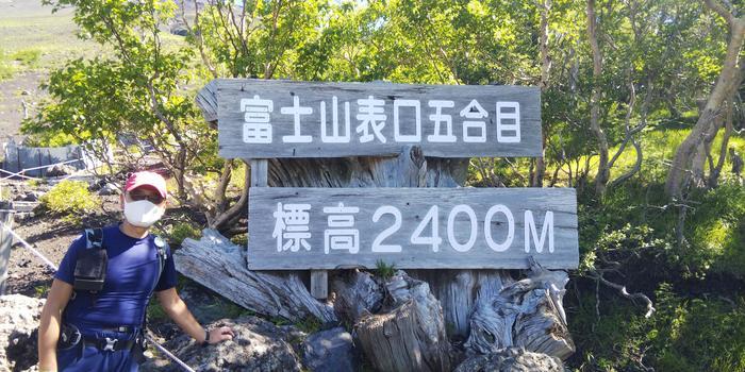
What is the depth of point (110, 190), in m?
10.367
